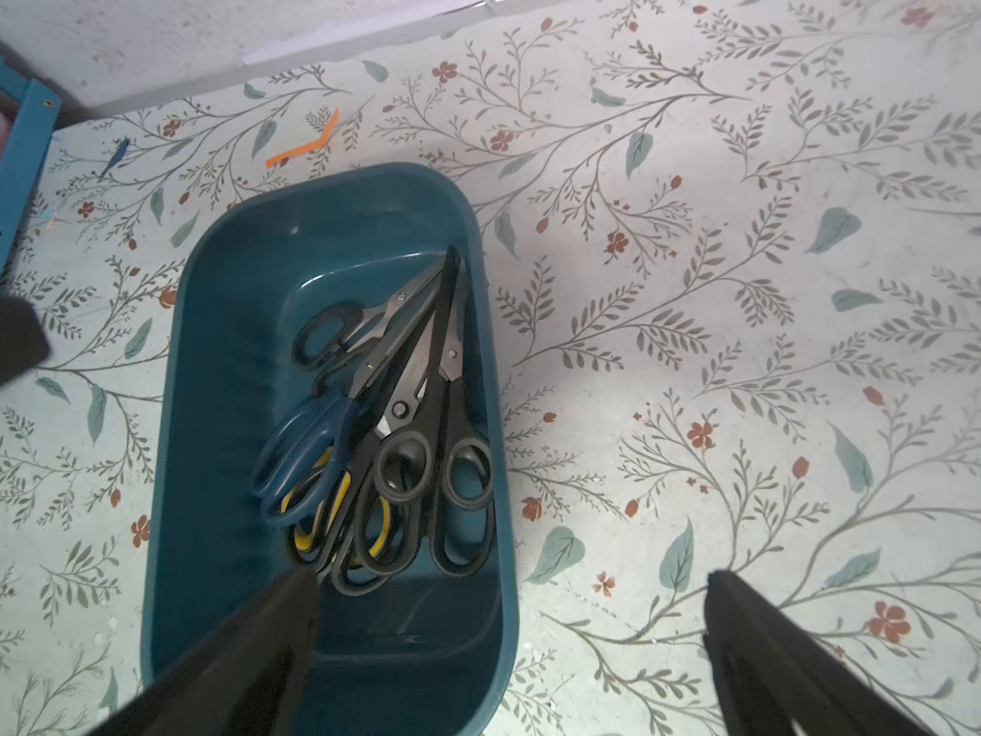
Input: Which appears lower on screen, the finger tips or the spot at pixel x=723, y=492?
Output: the finger tips
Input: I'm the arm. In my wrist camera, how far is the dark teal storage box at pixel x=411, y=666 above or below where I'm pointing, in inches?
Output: down 5.5 in
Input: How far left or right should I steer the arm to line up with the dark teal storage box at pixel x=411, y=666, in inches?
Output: left 2.0 in
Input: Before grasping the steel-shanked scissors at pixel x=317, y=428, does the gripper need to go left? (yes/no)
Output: yes
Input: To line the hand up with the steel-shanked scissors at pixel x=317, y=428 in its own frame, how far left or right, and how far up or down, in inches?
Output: left 4.6 in, then down 2.2 in
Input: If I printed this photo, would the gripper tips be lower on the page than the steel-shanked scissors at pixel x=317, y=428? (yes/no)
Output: yes
